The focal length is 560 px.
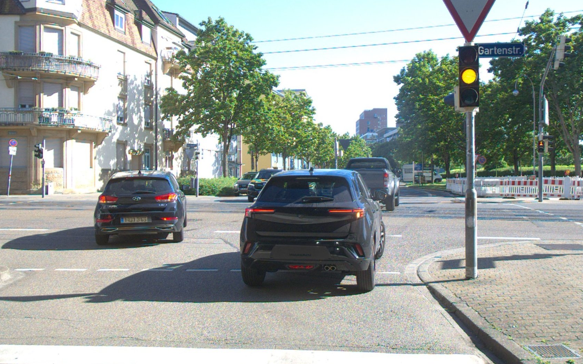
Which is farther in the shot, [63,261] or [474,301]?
[63,261]

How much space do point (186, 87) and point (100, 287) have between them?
39206mm

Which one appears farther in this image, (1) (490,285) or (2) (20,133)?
(2) (20,133)

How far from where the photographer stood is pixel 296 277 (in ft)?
26.3

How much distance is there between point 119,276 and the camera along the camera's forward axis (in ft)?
28.1

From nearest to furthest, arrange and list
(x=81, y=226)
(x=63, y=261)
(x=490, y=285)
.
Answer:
(x=490, y=285), (x=63, y=261), (x=81, y=226)

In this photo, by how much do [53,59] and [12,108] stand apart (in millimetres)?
4023

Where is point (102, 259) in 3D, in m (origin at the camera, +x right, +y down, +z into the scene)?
(-3.33, 1.31, 9.99)

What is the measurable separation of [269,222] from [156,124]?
44204 millimetres

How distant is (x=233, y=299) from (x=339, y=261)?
1.38 m

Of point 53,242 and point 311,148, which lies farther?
point 311,148

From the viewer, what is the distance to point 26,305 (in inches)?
267

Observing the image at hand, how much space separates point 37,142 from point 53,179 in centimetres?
245

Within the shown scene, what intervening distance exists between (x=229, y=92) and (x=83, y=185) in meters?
12.2

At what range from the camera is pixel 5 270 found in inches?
333

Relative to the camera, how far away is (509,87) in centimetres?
4118

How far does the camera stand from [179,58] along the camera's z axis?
45.0 meters

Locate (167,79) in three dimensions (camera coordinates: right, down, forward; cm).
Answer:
(-1138, -902, 5152)

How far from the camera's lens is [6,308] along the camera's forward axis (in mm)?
6644

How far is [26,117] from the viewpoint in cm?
3591

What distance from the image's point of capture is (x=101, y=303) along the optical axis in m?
6.83

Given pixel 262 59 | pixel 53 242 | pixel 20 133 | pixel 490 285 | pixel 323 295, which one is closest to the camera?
pixel 323 295

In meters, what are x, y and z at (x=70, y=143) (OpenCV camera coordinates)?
(-14.65, -2.47, 37.42)
